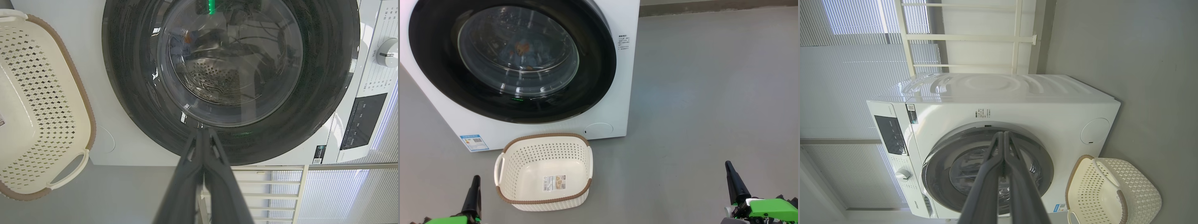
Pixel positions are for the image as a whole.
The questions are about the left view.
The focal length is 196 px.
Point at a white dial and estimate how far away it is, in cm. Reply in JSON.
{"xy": [391, 51], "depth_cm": 31.9}
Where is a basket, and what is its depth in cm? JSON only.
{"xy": [73, 75], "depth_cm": 39.4}
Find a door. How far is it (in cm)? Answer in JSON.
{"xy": [133, 60], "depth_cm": 35.5}
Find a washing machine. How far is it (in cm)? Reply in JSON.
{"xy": [65, 0], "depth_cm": 34.7}
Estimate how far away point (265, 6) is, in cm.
33.2
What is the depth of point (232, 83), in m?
0.413
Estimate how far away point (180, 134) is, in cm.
42.2
